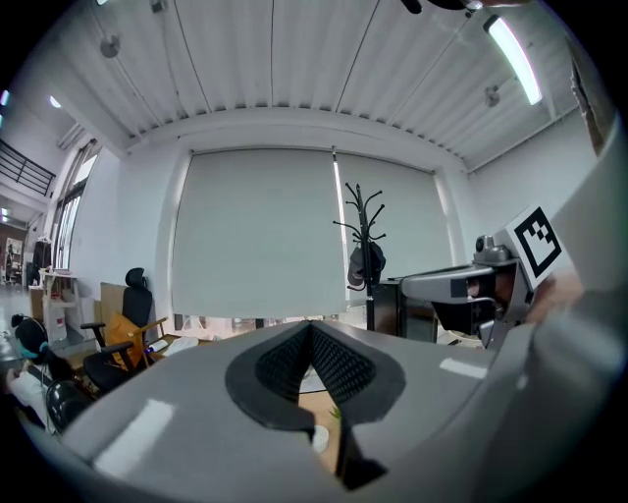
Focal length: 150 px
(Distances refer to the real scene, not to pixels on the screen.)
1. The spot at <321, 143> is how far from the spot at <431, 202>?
Between the spot at <431, 202> and the spot at <321, 143>, the distance is 1.81m.
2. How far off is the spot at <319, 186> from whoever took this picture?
The spot at <319, 186> appears at a camera distance of 1.57m.
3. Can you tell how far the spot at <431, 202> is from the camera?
The range from the camera to the spot at <431, 202> is 1.84m.
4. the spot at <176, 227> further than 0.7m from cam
yes
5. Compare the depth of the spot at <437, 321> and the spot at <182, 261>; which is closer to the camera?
Looking at the spot at <437, 321> and the spot at <182, 261>, what sits nearer the lens is the spot at <437, 321>.
